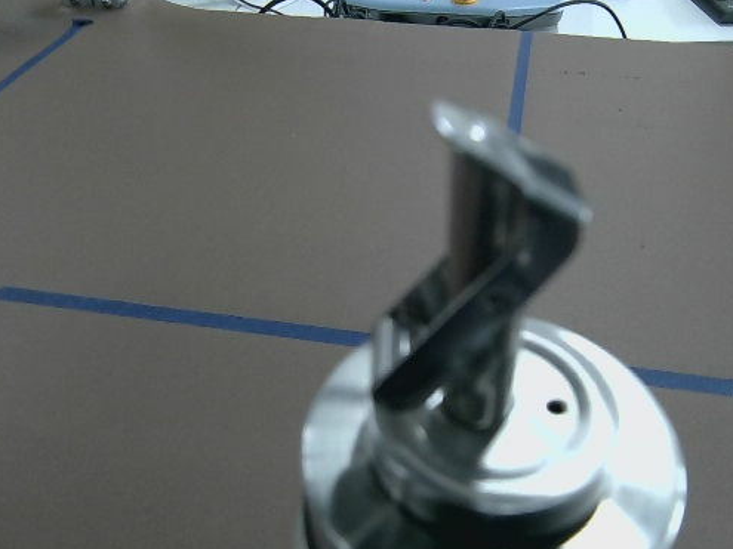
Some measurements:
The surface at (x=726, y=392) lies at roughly 0.303 m from the camera.
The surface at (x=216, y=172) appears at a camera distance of 0.454 m.
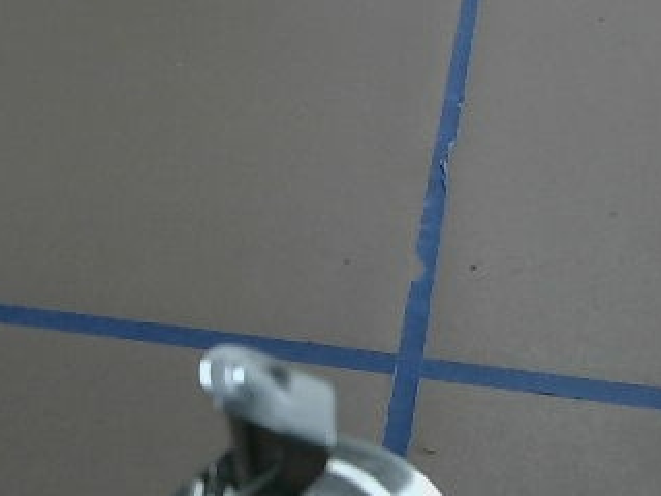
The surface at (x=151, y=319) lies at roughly 0.395 m from the camera.
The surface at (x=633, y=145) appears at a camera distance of 0.467 m.
